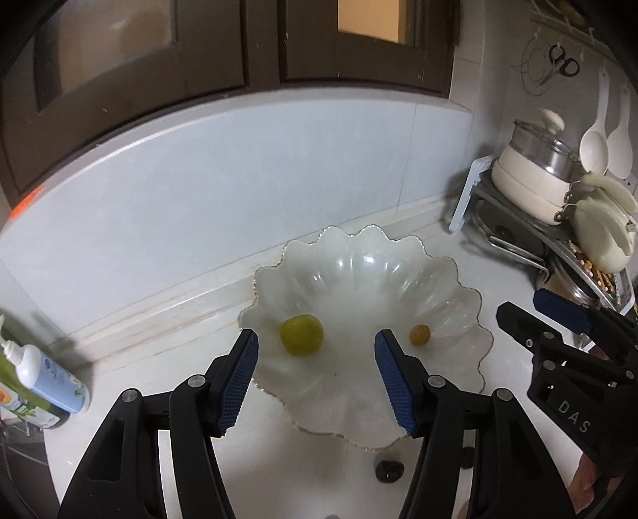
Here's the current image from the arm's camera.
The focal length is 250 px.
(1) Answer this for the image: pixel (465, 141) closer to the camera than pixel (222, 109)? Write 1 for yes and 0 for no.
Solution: 0
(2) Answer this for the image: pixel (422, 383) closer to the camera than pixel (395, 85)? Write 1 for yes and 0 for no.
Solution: 1
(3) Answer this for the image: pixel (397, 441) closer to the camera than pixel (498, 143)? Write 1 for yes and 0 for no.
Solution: 1
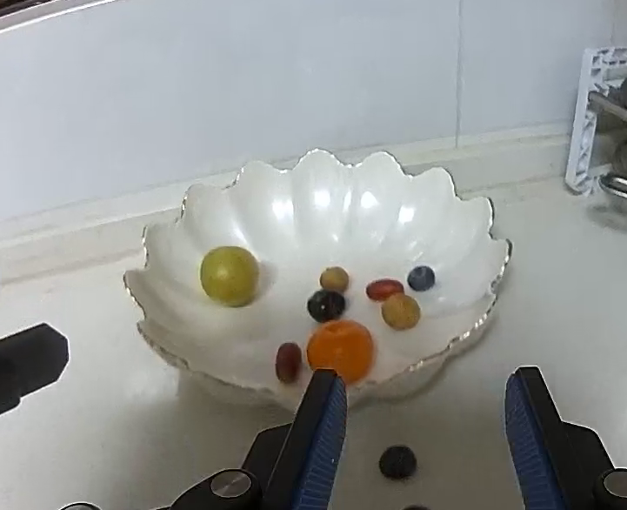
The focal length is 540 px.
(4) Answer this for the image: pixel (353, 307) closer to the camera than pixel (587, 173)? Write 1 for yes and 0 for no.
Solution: 1
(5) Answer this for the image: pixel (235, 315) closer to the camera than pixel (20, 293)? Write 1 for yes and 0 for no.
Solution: 1
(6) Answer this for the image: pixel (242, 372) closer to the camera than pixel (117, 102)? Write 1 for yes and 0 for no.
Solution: 1
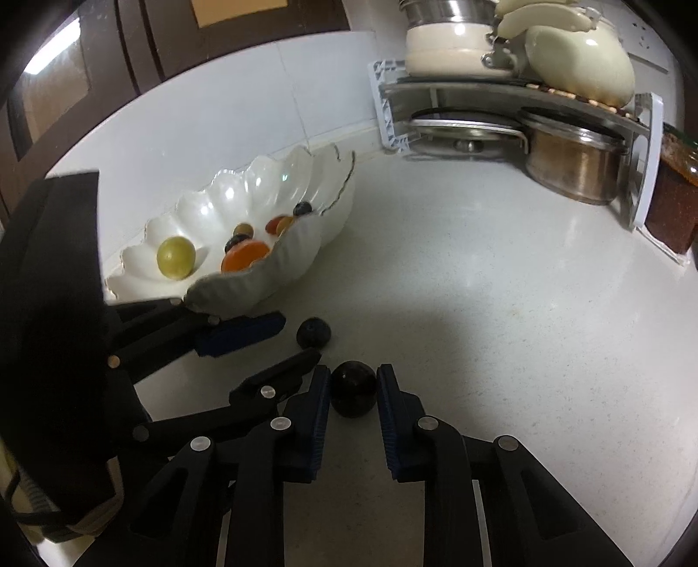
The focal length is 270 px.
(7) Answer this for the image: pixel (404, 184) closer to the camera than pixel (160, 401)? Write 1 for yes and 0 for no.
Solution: 0
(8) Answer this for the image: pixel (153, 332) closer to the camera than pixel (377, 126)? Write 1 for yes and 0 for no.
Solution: 1
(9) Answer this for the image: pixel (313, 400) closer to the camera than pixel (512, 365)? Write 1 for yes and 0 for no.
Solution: 1
